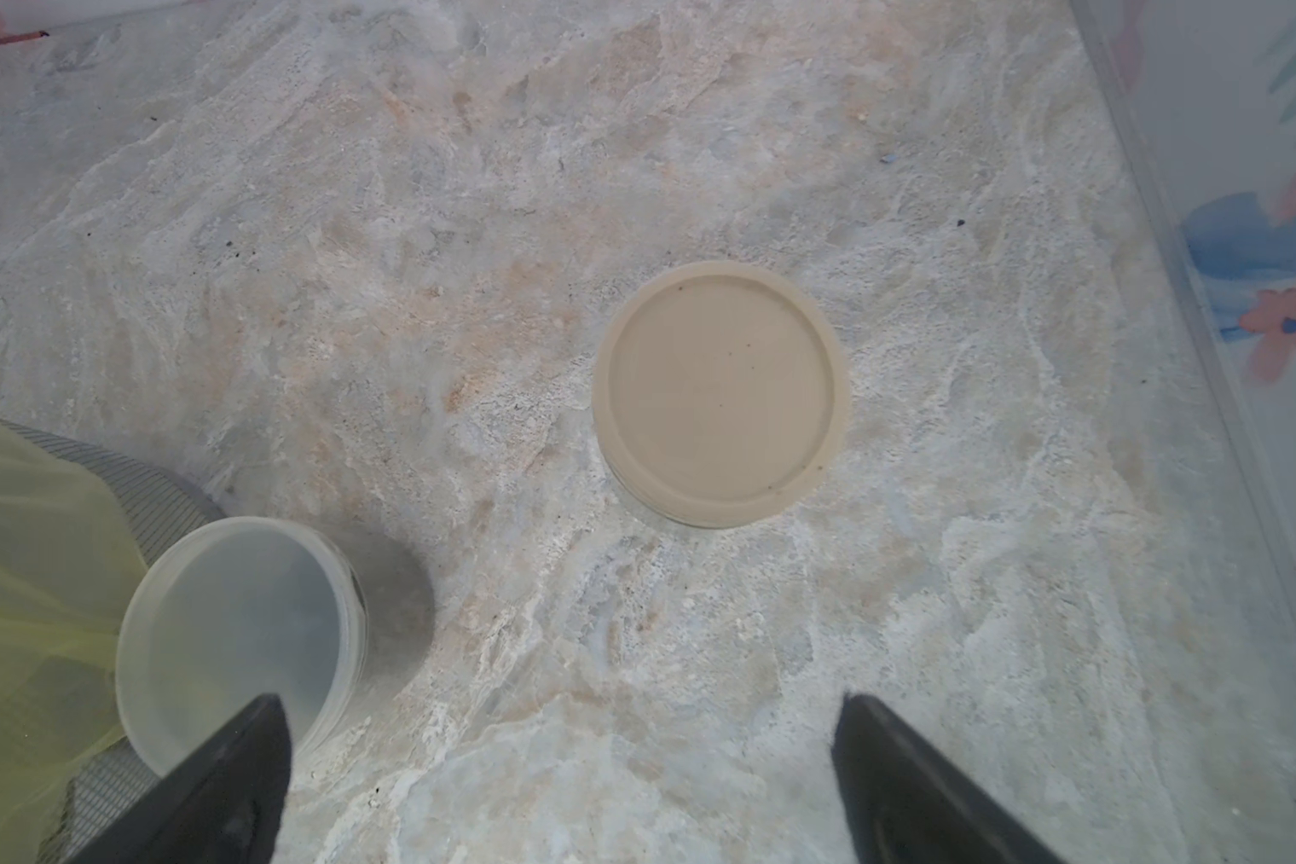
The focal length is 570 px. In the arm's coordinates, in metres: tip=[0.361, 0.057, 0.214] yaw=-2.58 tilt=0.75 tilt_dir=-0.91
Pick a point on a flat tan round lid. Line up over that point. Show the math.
Flat tan round lid: pixel (718, 389)
Where the gripper would land: (614, 630)
Gap right in the image ≈ 0.038 m
Gap up in the image ≈ 0.077 m
Image right, in the arm's axes = (cos(yaw), sin(yaw)) = (cos(-2.58), sin(-2.58)) = (-0.846, -0.533)
Image up, in the arm's axes = (-sin(yaw), cos(yaw)) = (0.533, -0.846)
Move = gap right × image right + gap up × image up = 0.038 × (-0.846, -0.533) + 0.077 × (0.533, -0.846) = (0.009, -0.085) m
Goal = tip + move = (0.361, 0.057) + (0.009, -0.085) = (0.370, -0.028) m
Length of the move = √(0.009² + (-0.085)²) = 0.085 m
Lined up before moving (within 0.02 m)? 0.085 ≥ 0.02, so no
